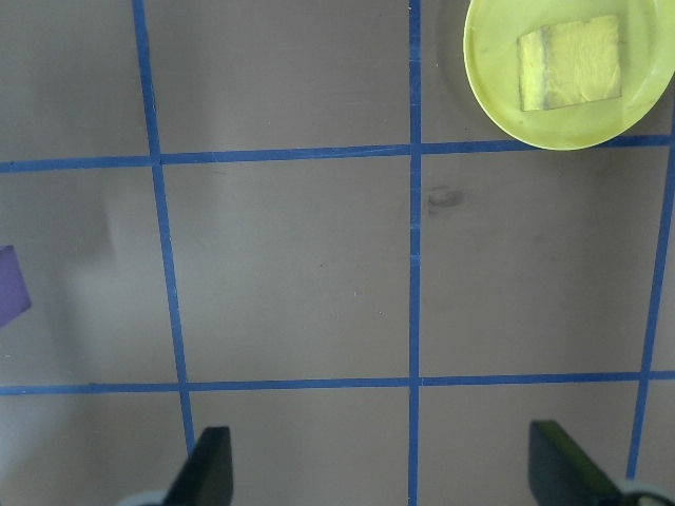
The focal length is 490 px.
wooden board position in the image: wooden board not found
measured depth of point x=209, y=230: 47.7 centimeters
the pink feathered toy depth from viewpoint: not in frame
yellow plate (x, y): x=496, y=100
